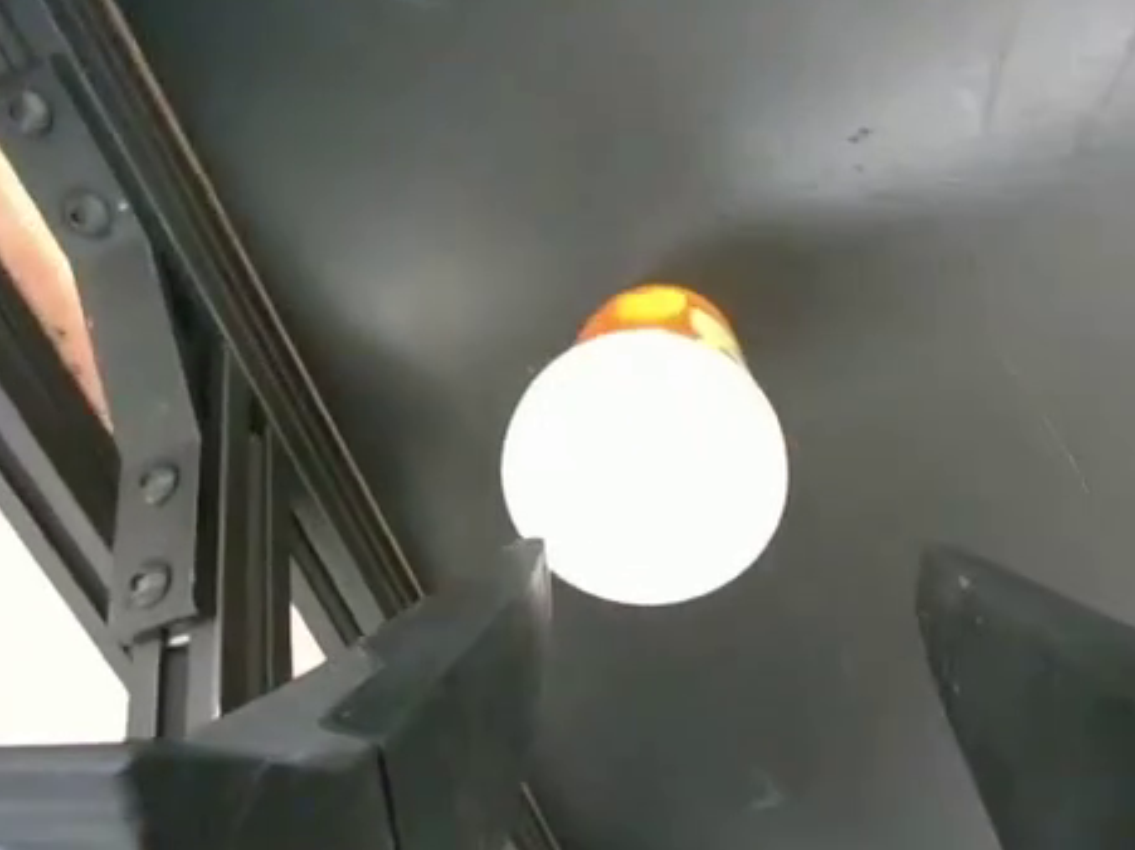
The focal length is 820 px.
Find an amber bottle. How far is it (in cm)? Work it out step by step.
Pixel: (645, 463)
Endpoints: (555, 360), (755, 559)
Span in pixels = √((755 − 555)² + (559 − 360)²) = 282 px
Real span ≈ 4.6 cm
Depth = focal length × real span / span in pixels = 820 × 4.6 / 282 = 13.4 cm
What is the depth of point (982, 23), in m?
0.165
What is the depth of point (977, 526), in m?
0.212
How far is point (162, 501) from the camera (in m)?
0.140
